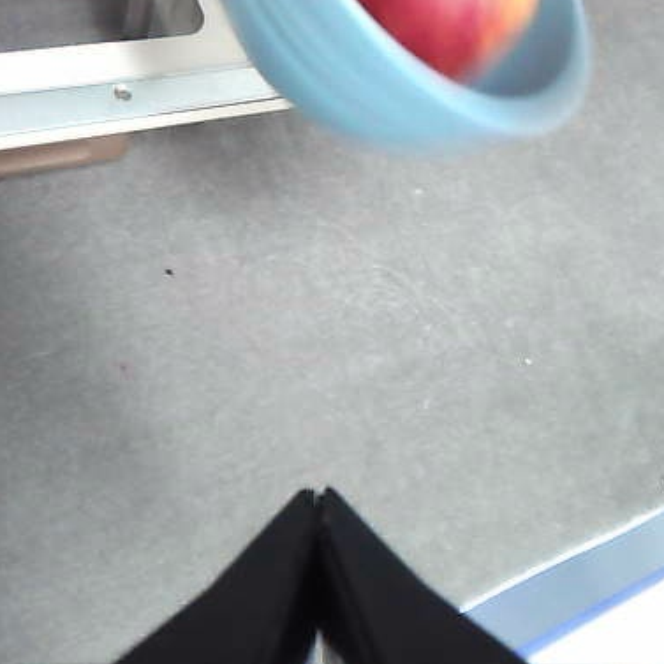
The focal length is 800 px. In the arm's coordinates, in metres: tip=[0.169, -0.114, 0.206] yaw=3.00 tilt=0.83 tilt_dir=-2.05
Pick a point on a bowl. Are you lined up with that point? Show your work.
Bowl: pixel (391, 78)
Spot straight below the gripper: (137, 639)
Offset right in the image: about 0.034 m
Offset up in the image: about 0.133 m
Image right, in the arm's axes = (cos(yaw), sin(yaw)) = (cos(3.00), sin(3.00)) = (-0.990, 0.141)
Image up, in the arm's axes = (-sin(yaw), cos(yaw)) = (-0.141, -0.990)
Move = offset right * image right + offset up * image up = 0.034 * (-0.990, 0.141) + 0.133 * (-0.141, -0.990) = (-0.052, -0.127) m
New position = tip + move = (0.169, -0.114) + (-0.052, -0.127) = (0.117, -0.241) m
Length of the move = sqrt((-0.052)^2 + (-0.127)^2) = 0.137 m
Lined up (within 0.02 m)? 0.137 >= 0.02, so no
